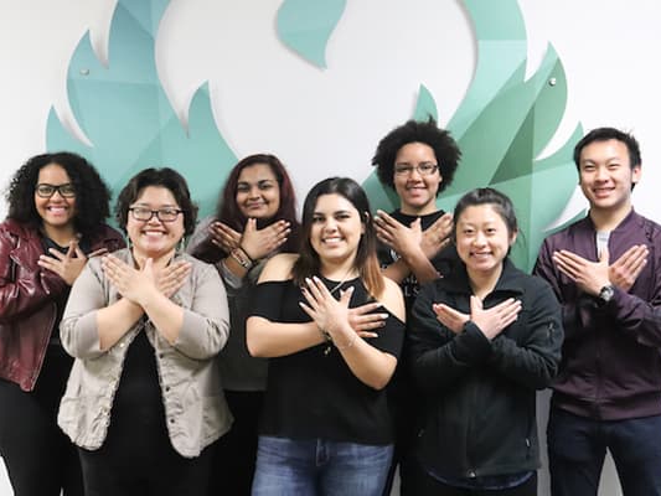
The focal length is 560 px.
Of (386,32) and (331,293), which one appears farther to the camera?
(386,32)

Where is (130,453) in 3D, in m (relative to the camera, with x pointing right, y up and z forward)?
(-0.66, -0.68, 1.84)

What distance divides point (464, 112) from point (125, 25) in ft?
5.70

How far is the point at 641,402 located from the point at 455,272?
0.97 m

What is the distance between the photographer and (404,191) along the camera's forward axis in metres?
2.47

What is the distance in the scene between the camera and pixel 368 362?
5.92ft

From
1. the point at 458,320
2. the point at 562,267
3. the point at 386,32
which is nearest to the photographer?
the point at 458,320

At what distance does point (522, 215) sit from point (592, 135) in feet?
1.81

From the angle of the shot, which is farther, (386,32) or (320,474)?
(386,32)

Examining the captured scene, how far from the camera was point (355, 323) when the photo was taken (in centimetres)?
182

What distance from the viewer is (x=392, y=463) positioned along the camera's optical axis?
2.23m

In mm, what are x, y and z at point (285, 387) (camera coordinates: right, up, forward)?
(-154, -481, 1914)

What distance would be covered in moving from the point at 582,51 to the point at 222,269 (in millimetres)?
2052

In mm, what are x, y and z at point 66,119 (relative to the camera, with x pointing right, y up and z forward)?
(-1319, 641, 2778)

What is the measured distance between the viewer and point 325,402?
186 cm

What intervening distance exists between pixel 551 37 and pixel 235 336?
210 centimetres

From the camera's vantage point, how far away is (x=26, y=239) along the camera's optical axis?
2270 millimetres

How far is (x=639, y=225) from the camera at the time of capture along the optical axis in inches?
91.3

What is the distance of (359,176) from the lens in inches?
111

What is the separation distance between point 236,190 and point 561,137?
1621 millimetres

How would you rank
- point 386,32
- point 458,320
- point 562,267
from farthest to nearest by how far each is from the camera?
point 386,32, point 562,267, point 458,320

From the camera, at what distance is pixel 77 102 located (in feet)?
9.07
